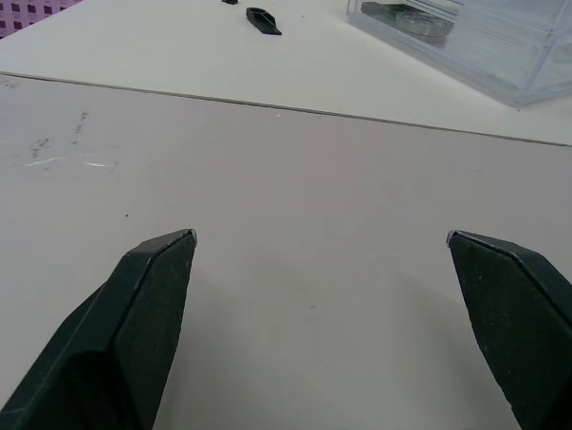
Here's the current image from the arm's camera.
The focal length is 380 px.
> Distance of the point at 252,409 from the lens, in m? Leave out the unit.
0.089
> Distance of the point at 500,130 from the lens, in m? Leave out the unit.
0.216
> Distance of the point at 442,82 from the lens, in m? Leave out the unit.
0.267
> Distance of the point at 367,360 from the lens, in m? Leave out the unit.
0.102
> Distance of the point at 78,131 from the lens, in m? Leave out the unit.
0.171
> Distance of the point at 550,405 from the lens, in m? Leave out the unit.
0.063
